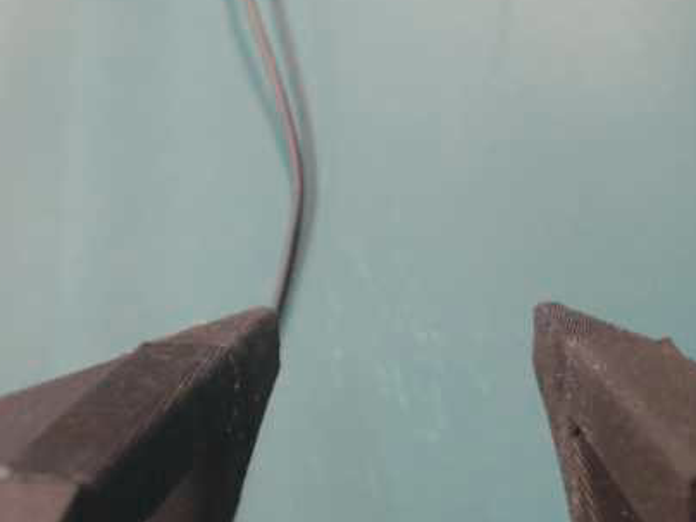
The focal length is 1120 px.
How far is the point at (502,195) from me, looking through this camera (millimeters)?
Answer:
About 345mm.
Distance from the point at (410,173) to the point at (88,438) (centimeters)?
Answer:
About 27.2cm.
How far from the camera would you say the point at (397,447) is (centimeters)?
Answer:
About 29.7cm.
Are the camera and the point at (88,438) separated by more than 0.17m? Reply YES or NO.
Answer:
NO.
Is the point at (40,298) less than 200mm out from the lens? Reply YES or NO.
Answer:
NO.
